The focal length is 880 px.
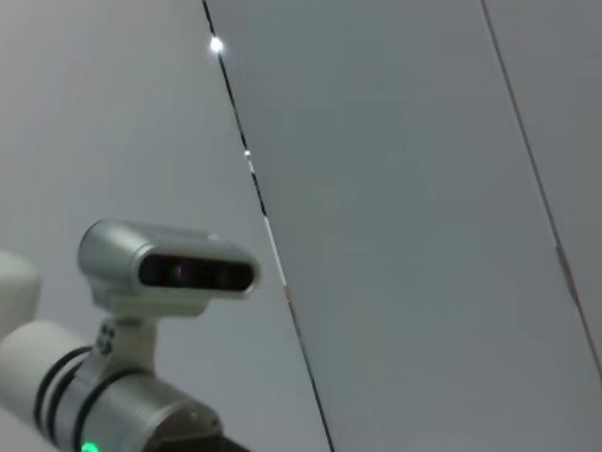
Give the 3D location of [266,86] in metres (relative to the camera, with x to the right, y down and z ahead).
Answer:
(-0.038, -0.156, 0.980)

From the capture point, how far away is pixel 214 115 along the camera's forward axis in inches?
40.78

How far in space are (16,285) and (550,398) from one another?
0.448m

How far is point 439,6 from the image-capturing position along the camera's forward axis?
0.750 m

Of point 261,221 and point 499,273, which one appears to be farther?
point 261,221

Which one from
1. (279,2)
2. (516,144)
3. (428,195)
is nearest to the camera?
(516,144)

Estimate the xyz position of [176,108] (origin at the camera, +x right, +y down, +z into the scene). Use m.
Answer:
(-0.144, -0.136, 1.012)

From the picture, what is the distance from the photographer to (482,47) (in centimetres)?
72.3

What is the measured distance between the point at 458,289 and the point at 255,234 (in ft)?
1.002

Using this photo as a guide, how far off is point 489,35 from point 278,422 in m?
0.505

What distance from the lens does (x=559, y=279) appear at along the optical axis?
2.330 feet

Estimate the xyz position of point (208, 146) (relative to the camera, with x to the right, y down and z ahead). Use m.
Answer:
(-0.108, -0.094, 1.024)

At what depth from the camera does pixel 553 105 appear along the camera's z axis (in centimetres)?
67.8

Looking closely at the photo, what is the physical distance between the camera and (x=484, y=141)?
0.741 meters

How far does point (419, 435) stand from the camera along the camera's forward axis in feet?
2.932

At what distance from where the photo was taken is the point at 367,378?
3.093 feet

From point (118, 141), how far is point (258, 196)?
0.179m

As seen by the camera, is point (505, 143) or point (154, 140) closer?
point (505, 143)

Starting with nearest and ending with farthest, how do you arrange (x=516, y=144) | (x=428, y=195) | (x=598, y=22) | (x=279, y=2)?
(x=598, y=22), (x=516, y=144), (x=428, y=195), (x=279, y=2)

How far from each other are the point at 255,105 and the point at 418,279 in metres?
0.299

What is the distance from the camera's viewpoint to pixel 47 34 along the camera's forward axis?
37.33 inches

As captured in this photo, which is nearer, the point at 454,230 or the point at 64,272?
the point at 454,230

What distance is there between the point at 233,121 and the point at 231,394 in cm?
32.1
